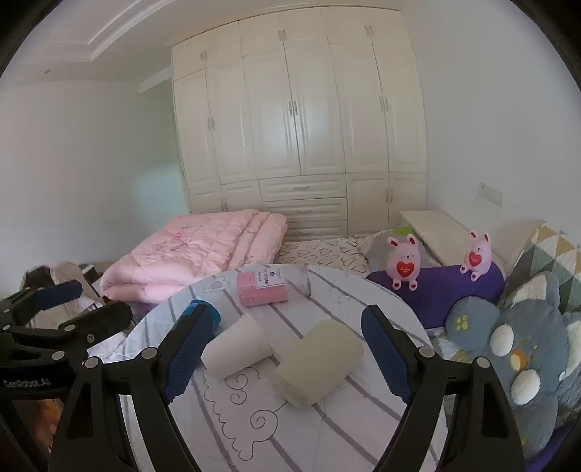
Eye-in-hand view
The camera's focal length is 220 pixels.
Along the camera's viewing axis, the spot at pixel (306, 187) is 195 centimeters out.
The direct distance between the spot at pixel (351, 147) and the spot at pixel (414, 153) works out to 58 centimeters.
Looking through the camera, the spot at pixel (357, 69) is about 139 centimeters away.
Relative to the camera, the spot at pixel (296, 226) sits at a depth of 211 centimeters.
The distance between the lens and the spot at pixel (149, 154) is 246 centimeters.
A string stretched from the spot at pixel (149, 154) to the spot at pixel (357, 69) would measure 271 centimeters.
